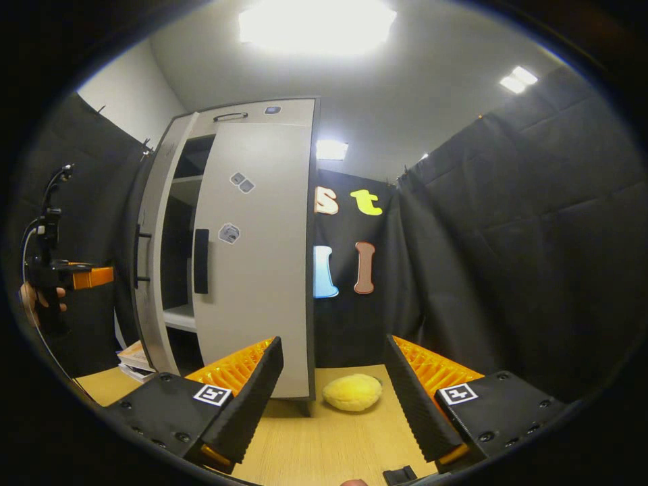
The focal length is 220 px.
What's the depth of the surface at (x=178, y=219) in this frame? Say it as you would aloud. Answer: six hundred sixty-two millimetres
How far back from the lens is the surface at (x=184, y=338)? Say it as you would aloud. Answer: six hundred thirty-two millimetres
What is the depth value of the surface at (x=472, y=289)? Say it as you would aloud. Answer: seven hundred ninety-three millimetres
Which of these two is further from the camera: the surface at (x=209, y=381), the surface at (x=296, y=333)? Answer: the surface at (x=296, y=333)
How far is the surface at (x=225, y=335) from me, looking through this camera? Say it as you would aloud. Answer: four hundred four millimetres
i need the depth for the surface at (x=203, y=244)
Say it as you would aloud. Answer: four hundred eight millimetres
